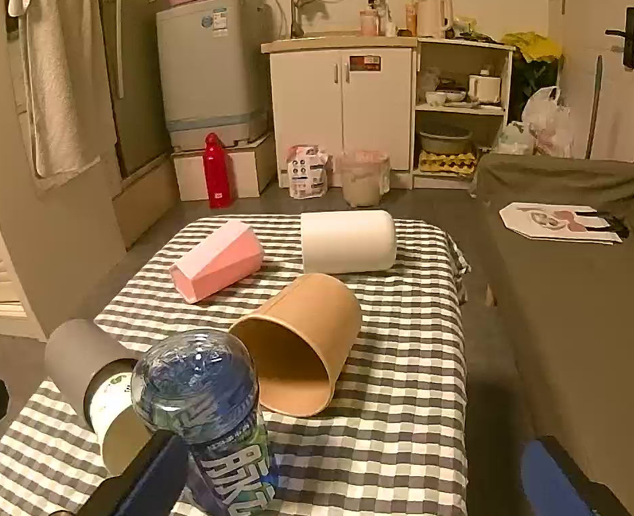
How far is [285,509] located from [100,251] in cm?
160.7

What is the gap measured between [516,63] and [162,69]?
1795 millimetres

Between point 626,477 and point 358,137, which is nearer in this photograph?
point 626,477

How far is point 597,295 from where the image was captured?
73.0cm

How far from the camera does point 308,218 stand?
1.493 feet

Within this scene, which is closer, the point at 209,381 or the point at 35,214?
the point at 209,381

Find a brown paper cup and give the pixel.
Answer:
[304,336]

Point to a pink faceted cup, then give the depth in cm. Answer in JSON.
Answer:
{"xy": [219, 262], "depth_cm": 44.1}

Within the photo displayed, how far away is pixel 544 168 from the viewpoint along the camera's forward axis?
3.576 feet

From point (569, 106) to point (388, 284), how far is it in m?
1.93

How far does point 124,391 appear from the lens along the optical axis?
0.25 m

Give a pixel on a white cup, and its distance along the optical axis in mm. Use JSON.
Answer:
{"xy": [351, 241], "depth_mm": 443}

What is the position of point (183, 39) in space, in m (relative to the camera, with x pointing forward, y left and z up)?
(1.802, 0.678, 1.103)

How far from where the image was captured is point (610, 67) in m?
1.29

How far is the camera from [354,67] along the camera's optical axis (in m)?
1.89

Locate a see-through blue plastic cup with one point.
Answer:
(209, 404)

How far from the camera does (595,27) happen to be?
1367 mm

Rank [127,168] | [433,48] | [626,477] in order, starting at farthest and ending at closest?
1. [433,48]
2. [127,168]
3. [626,477]

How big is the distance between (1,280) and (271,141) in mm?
1535

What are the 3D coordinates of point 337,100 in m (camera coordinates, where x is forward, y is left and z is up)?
(1.979, -0.090, 0.788)

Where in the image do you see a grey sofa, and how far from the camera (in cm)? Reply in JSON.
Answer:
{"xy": [593, 313], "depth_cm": 68.1}

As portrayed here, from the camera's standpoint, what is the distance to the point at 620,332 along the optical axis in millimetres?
625
